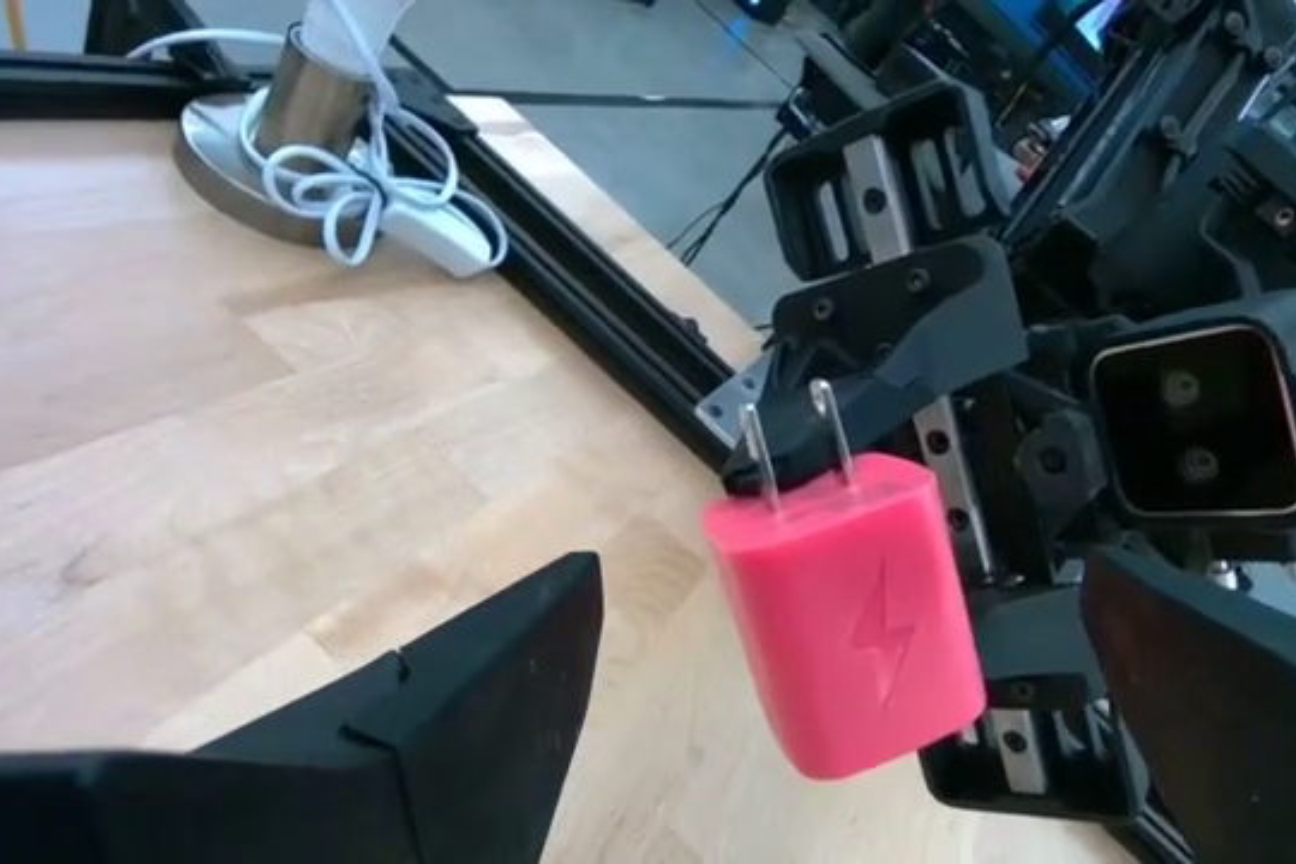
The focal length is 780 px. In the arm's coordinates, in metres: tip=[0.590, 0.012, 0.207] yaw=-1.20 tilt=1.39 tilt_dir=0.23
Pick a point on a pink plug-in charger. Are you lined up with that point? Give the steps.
Pink plug-in charger: at (834, 550)
Going straight down, the gripper lands at: (836, 577)
Offset right in the image ≈ -0.002 m
Offset up in the image ≈ 0.002 m
Image right, in the arm's axes = (cos(yaw), sin(yaw)) = (cos(-1.20), sin(-1.20)) = (0.362, -0.932)
Image up, in the arm's axes = (-sin(yaw), cos(yaw)) = (0.932, 0.362)
Move = offset right × image right + offset up × image up = -0.002 × (0.362, -0.932) + 0.002 × (0.932, 0.362) = (0.001, 0.003) m
Target = tip + move = (0.590, 0.012) + (0.001, 0.003) = (0.591, 0.015) m
Length of the move = √(0.001² + 0.003²) = 0.003 m
Lined up (within 0.02 m)? 0.003 < 0.02, so yes
